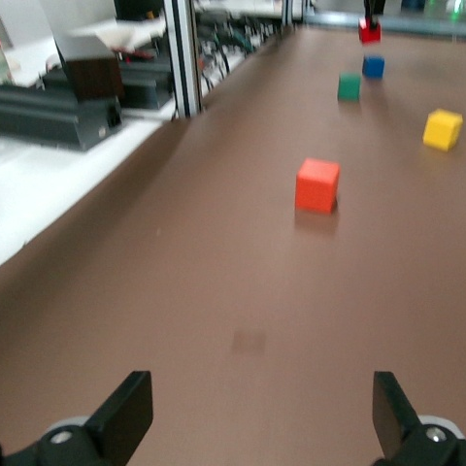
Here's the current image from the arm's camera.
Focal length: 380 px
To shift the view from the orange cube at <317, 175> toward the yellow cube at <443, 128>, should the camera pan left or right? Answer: right
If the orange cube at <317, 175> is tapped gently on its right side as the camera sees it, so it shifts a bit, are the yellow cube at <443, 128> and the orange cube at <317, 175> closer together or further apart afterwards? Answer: further apart
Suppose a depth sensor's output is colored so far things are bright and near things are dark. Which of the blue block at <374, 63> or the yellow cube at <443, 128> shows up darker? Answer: the yellow cube
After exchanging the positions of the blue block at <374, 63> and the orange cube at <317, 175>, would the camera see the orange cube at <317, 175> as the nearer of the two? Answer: no
